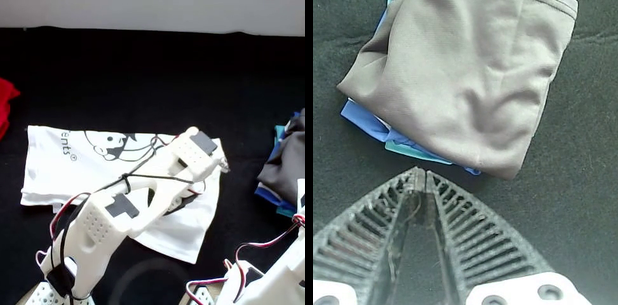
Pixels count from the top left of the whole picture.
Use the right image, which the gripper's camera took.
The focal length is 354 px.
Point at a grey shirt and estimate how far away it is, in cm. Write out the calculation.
Pixel: (475, 68)
Endpoints: (386, 10), (545, 98)
Apparent size = √((545 - 386)² + (98 - 10)²) = 182 px
Physical size ≈ 15.4 cm
Distance = focal length × physical size / apparent size = 354 × 15.4 / 182 = 30.0 cm
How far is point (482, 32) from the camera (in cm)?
30.1
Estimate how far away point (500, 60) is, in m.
0.301
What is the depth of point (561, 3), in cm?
30.1
